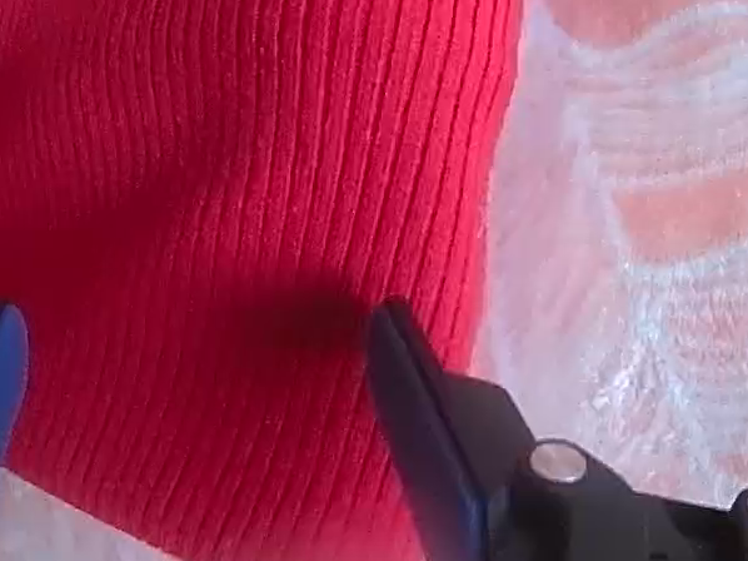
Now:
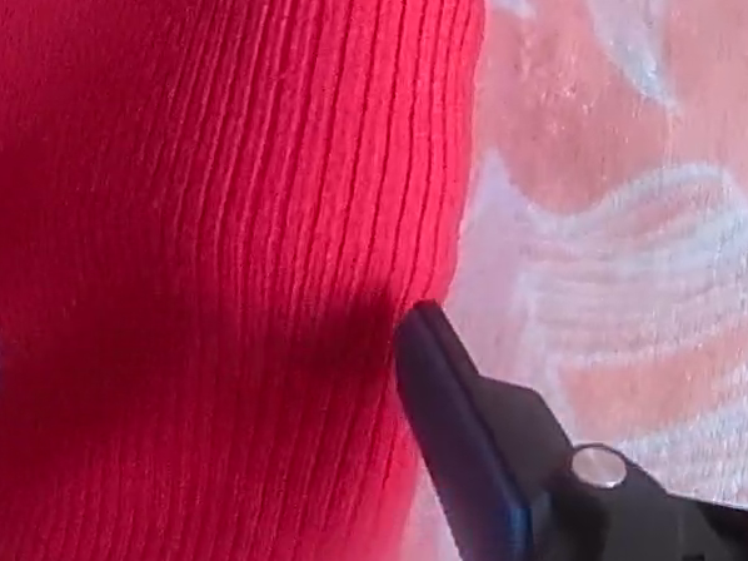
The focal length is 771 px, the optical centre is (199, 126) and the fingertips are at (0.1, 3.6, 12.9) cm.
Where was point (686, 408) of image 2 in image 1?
[738, 226]
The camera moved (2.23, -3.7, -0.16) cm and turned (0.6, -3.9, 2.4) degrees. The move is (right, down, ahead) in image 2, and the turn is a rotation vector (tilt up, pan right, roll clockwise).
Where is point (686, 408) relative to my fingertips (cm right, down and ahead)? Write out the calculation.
In image 1: (738, 226)
Lens distortion: too large to triangulate
Depth by eye: about 11.7 cm
Right of the camera: about 9.2 cm
Down from the camera: about 5.3 cm
Offset = (right, down, depth) - fingertips = (9.2, 5.3, 11.7) - (0.1, 3.6, 12.9) = (9.1, 1.7, -1.2) cm
Between the fingers? no
